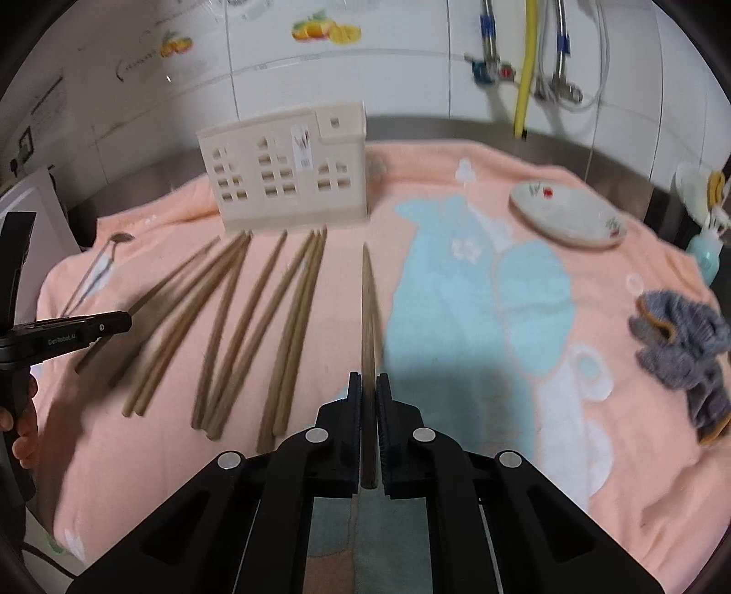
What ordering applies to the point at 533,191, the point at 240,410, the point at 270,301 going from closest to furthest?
the point at 240,410, the point at 270,301, the point at 533,191

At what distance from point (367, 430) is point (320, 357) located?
94mm

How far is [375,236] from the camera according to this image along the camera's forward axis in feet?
0.989

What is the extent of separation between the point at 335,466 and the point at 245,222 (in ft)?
1.063

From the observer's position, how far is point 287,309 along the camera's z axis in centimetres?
22.6

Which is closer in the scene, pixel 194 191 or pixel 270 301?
pixel 270 301

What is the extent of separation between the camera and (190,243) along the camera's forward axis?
0.323m

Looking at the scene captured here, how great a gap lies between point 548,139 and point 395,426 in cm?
52.2

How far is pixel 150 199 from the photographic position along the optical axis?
373 millimetres

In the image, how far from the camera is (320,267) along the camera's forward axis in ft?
0.866

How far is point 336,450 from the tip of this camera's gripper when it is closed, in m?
0.056

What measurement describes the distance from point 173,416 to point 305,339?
116mm

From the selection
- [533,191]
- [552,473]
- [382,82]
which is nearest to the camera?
[552,473]

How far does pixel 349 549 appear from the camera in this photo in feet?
0.335

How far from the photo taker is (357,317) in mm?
216

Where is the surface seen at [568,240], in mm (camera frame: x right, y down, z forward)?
(245, -85, 265)

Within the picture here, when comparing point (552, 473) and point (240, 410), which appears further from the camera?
point (240, 410)

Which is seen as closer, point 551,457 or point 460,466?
point 460,466

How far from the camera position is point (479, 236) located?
0.298 m

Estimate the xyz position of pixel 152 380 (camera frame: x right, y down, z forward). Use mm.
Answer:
(-169, 55, 172)

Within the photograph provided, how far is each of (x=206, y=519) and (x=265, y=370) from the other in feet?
0.476

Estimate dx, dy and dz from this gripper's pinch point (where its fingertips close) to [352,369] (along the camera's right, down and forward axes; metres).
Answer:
(-0.009, 0.002, 0.053)

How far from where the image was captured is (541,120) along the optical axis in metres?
0.337

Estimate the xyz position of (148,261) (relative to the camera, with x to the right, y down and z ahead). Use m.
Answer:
(-0.301, -0.069, 0.304)

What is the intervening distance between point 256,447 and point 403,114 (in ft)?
1.483

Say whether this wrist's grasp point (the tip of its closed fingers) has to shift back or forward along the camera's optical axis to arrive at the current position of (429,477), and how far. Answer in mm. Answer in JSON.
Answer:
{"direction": "back", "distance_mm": 65}

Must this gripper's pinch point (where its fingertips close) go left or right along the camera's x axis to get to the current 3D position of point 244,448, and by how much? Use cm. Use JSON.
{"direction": "left", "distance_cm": 7.3}
